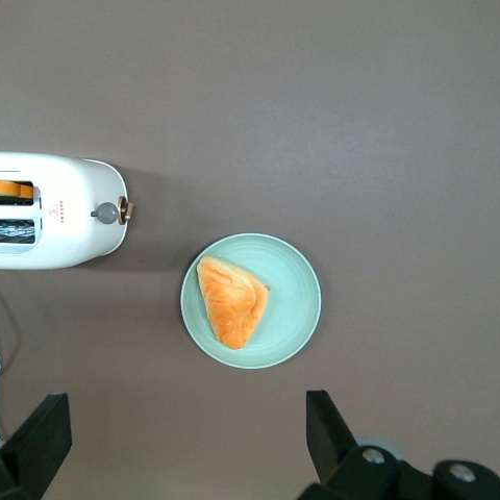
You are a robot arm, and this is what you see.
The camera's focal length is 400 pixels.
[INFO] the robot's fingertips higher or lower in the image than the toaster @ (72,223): Lower.
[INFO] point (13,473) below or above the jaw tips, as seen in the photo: Below.
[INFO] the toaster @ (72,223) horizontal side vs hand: Left.
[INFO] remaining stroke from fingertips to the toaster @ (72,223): 11.1 inches.
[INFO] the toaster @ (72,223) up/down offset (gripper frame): Up by 1.9 inches.
